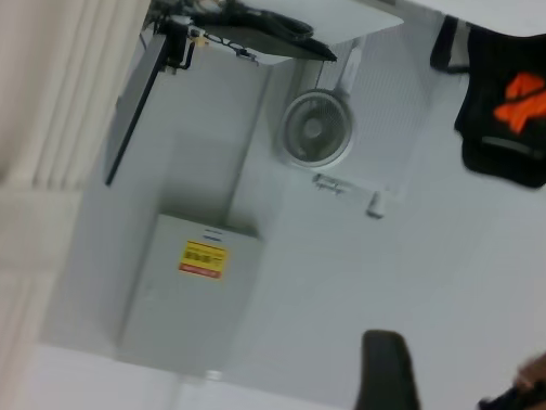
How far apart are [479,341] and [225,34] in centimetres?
214.6

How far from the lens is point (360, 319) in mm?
3090

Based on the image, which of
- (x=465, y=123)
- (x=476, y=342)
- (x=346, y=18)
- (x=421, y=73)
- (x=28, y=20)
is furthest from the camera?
(x=476, y=342)

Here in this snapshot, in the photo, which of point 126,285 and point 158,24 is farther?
point 126,285

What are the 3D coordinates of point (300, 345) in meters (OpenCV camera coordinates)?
(0.128, 0.652, 3.065)

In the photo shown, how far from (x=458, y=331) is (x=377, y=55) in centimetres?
137.7

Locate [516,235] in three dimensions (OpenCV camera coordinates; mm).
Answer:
(1157, 147, 3132)

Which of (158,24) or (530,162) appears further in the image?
(530,162)

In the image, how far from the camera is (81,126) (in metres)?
0.702

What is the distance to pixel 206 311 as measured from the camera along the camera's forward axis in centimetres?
294.1

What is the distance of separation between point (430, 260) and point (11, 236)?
8.603ft

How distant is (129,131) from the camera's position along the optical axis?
160.9cm

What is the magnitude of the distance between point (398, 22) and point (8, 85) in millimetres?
718

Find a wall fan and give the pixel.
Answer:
[315, 128]

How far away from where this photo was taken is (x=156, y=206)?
9.579 feet

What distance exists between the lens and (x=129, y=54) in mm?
722

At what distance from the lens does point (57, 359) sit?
2.930m

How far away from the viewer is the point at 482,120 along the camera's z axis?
7.655 ft
